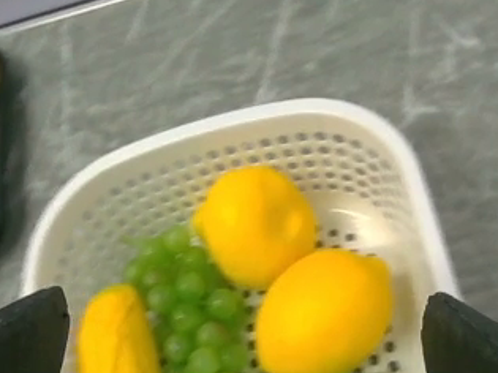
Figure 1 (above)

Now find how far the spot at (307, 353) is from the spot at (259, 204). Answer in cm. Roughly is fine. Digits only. 9
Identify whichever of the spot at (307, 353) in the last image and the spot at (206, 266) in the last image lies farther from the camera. spot at (206, 266) in the last image
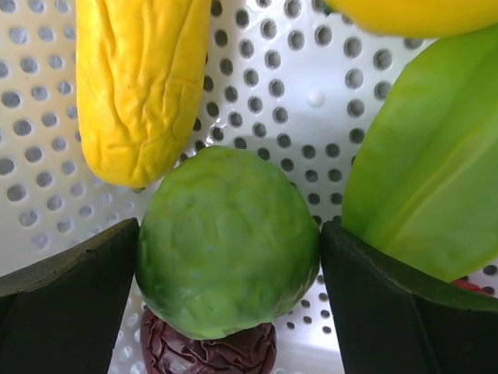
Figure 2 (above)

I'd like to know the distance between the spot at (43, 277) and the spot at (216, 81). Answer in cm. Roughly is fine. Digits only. 11
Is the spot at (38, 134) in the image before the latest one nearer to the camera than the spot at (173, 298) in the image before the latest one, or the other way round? spot at (173, 298) in the image before the latest one
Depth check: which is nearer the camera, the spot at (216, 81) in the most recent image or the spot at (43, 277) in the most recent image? spot at (43, 277) in the most recent image
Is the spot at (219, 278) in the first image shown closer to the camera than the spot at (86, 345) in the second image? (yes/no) no
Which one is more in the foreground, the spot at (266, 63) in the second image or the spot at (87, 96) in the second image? spot at (87, 96) in the second image
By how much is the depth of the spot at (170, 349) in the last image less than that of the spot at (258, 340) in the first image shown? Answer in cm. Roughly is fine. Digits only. 19
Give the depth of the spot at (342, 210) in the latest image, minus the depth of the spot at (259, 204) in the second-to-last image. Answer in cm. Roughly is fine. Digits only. -23
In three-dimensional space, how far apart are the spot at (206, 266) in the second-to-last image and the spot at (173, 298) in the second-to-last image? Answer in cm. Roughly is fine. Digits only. 3
